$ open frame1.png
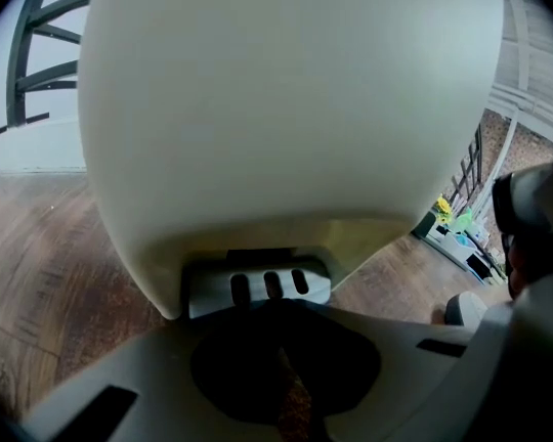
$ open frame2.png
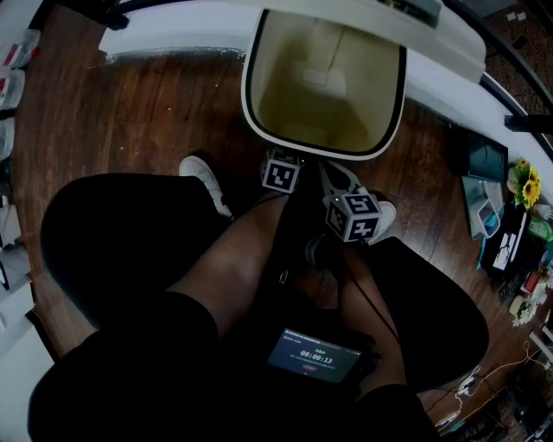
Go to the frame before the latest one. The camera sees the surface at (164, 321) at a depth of 9 cm.
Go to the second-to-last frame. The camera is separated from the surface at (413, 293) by 20 cm.
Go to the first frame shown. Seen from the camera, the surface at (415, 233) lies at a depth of 47 cm.
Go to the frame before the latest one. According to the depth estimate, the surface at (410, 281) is 23 cm from the camera.
